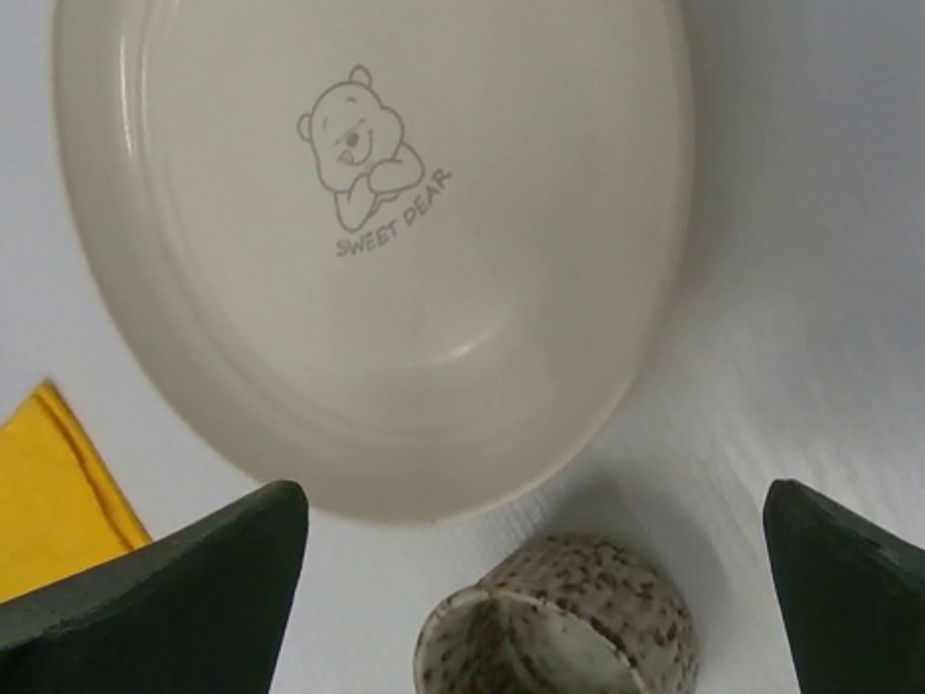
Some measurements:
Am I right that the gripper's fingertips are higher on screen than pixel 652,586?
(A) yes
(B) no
(A) yes
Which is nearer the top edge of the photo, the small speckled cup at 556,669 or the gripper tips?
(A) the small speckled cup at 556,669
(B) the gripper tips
(B) the gripper tips
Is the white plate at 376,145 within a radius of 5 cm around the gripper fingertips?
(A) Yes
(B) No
(B) No
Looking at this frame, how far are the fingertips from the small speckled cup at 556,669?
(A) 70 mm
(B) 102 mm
(B) 102 mm
